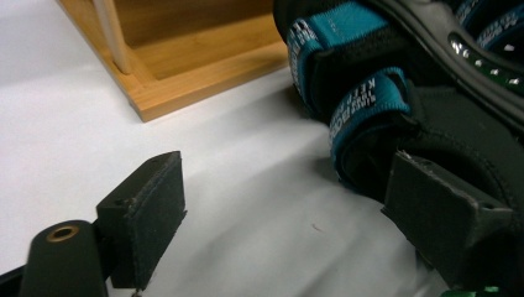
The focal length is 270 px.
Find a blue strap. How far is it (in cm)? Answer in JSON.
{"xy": [373, 99], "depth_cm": 9.9}
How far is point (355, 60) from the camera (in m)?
0.116
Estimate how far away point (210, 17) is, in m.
0.236
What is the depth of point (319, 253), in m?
0.119
